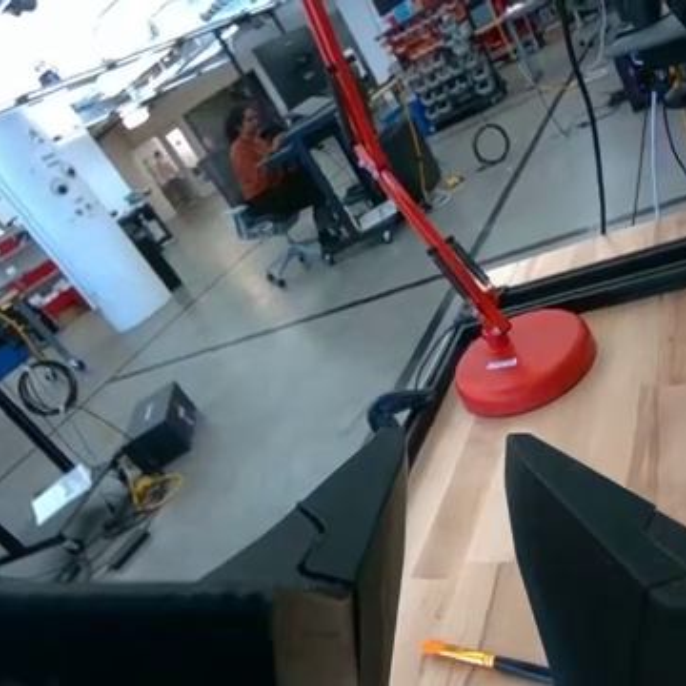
Measured along the approach axis, the fingertips are short of the workstation @ (681, 431) by 12.6 in.
In the left-right direction, the workstation @ (681, 431) is displaced from the claw by 8.0 in right.
